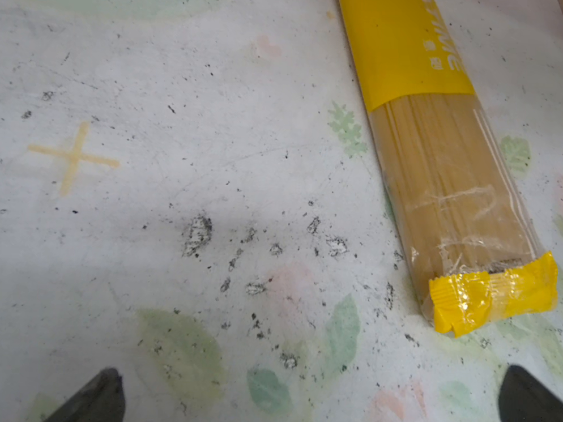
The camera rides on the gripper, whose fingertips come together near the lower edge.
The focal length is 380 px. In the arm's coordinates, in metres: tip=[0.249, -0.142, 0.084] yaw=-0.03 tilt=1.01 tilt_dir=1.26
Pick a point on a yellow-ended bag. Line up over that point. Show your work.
Yellow-ended bag: at (437, 142)
Where the gripper would land: (237, 393)
Offset right in the picture: about 0.098 m
Offset up in the picture: about 0.118 m
Picture right, in the arm's axes = (cos(yaw), sin(yaw)) = (cos(-0.03), sin(-0.03)) = (1.000, -0.030)
Picture up, in the arm's axes = (-sin(yaw), cos(yaw)) = (0.030, 1.000)
Move = offset right * picture right + offset up * picture up = 0.098 * (1.000, -0.030) + 0.118 * (0.030, 1.000) = (0.102, 0.115) m
Target = tip + move = (0.249, -0.142) + (0.102, 0.115) = (0.351, -0.027) m
Length of the move = sqrt(0.102^2 + 0.115^2) = 0.154 m
Lined up before moving (within 0.02 m)? 0.154 >= 0.02, so no
